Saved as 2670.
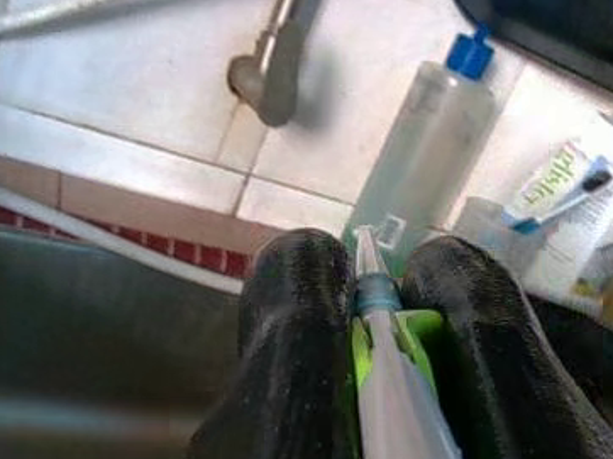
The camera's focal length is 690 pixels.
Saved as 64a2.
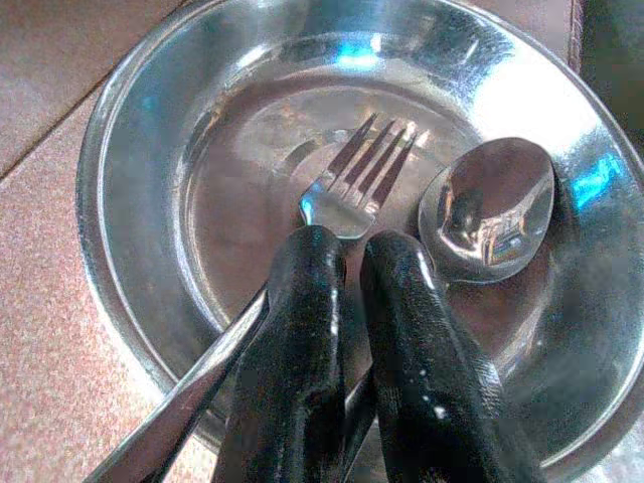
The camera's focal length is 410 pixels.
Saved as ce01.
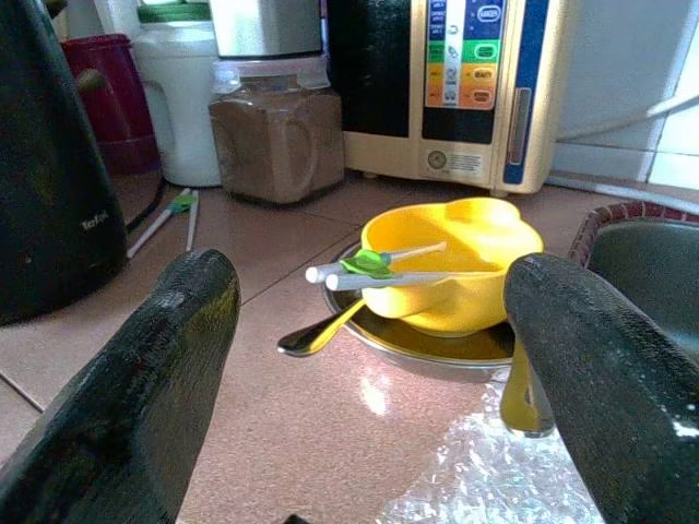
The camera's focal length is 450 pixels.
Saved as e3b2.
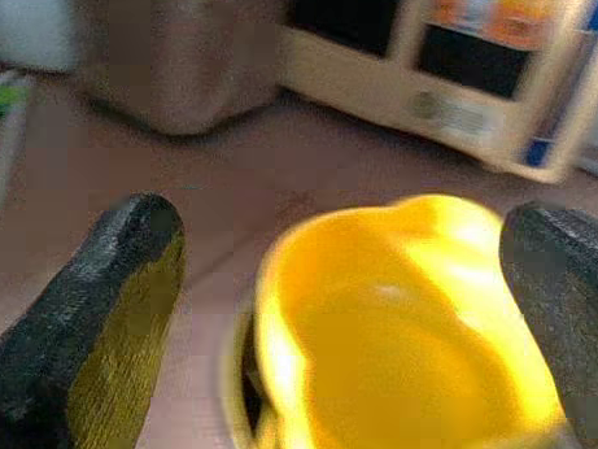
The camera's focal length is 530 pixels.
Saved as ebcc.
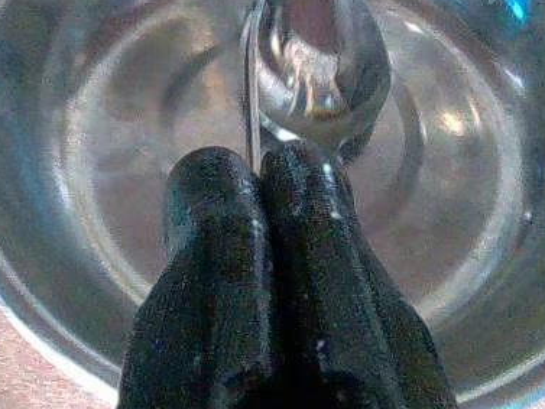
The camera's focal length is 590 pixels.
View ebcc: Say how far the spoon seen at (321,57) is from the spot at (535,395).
92 millimetres
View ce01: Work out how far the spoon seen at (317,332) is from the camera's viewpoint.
208 millimetres
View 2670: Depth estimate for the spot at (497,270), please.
85 millimetres
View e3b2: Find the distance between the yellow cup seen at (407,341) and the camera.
209 millimetres
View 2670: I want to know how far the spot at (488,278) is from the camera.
83 millimetres
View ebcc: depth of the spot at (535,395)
121 millimetres
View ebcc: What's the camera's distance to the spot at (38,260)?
132 millimetres
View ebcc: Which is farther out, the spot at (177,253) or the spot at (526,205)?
the spot at (526,205)
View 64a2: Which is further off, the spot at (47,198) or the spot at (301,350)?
the spot at (47,198)
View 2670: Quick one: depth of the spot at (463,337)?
71 millimetres
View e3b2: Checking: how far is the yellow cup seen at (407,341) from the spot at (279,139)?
192 millimetres
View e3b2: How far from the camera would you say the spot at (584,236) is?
81 millimetres
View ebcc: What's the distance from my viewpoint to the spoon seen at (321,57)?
156 millimetres
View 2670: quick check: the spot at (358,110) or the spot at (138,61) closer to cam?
the spot at (138,61)
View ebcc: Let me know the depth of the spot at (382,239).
154 millimetres
